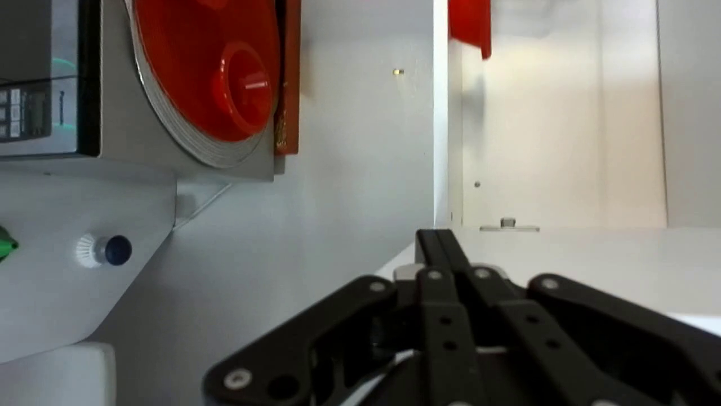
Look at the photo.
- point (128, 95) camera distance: 537 millimetres
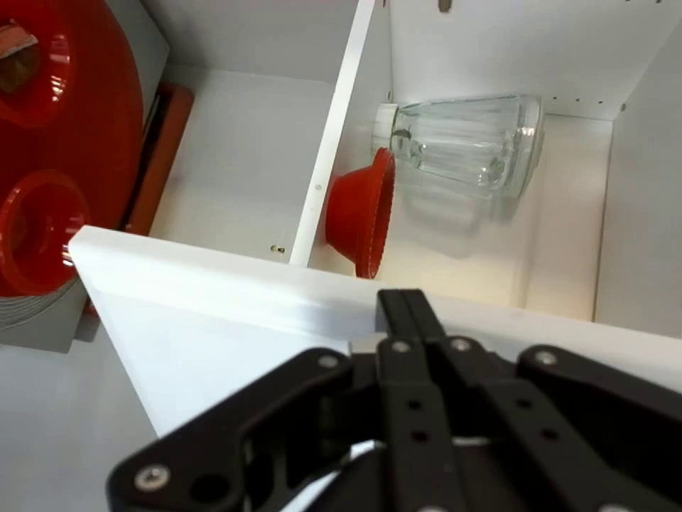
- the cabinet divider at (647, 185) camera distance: 644 millimetres
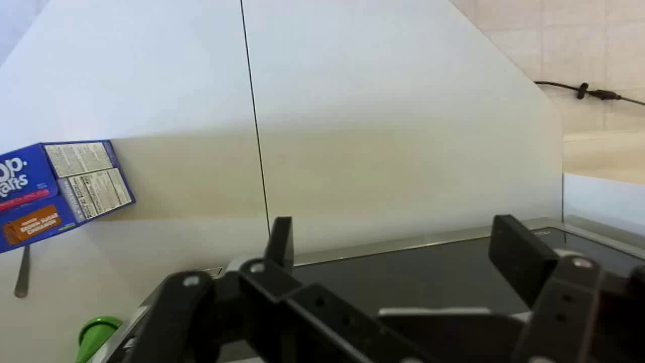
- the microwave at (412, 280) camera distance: 402 millimetres
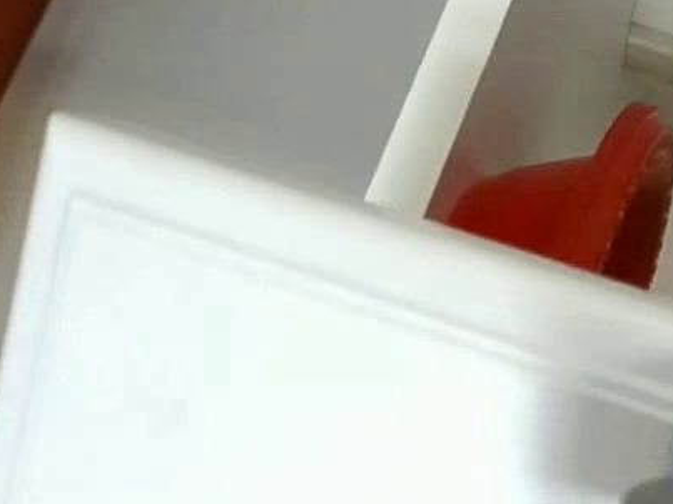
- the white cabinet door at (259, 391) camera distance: 201 millimetres
